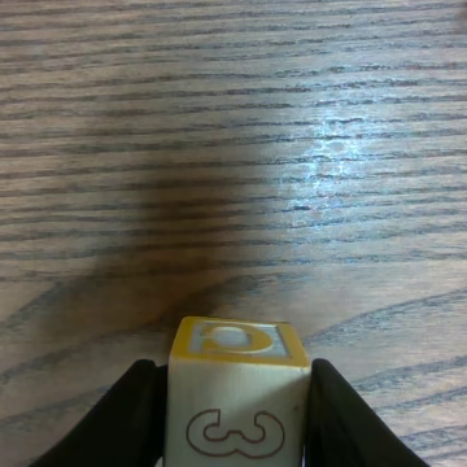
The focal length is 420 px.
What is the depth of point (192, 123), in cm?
11.0
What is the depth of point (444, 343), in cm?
11.3
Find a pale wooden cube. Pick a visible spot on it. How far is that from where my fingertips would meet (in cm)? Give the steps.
Where the fingertips would meet: at (218, 383), depth ~ 9.5 cm
Pale wooden cube: at (239, 362), depth ~ 8.2 cm
Forward = object depth - fingertip depth = 8.2 - 9.5 = -1.3 cm
Right of the fingertips ~ 0.4 cm
Down from the fingertips ~ -0.9 cm
Distance = sqrt(forward**2 + right**2 + down**2) = sqrt((-1.3)**2 + 0.4**2 + (-0.9)**2) = 1.6 cm
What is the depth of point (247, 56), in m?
0.108
